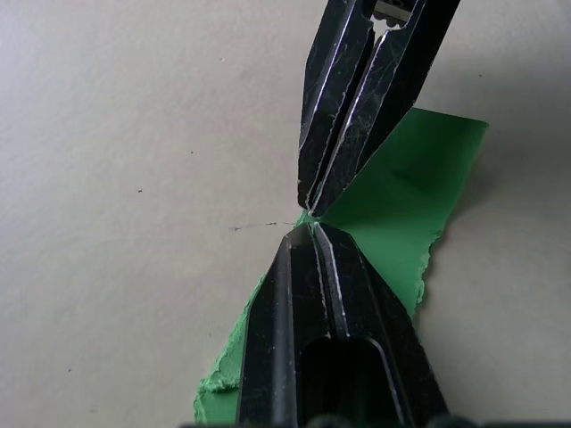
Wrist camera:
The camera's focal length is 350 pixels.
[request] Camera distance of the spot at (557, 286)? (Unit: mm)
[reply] 101
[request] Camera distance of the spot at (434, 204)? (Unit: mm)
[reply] 113
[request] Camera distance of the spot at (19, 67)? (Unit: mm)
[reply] 142
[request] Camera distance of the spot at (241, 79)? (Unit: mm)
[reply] 144
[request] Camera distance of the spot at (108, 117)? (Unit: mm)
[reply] 131
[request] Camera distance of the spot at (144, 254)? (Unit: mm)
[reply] 102
